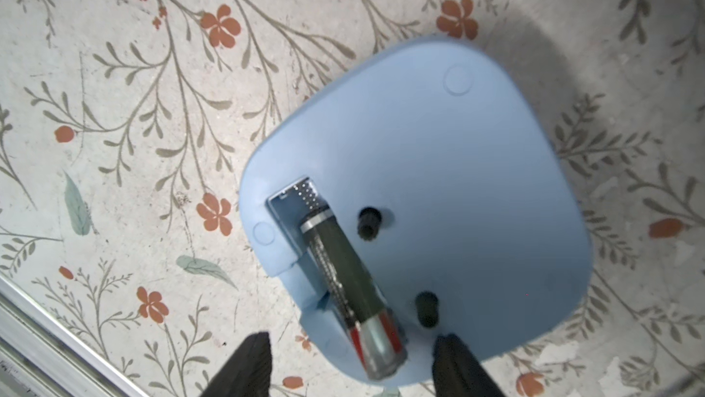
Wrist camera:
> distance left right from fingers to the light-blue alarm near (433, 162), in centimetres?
2 centimetres to the right, approximately.
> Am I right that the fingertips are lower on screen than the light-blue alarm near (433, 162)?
Yes.
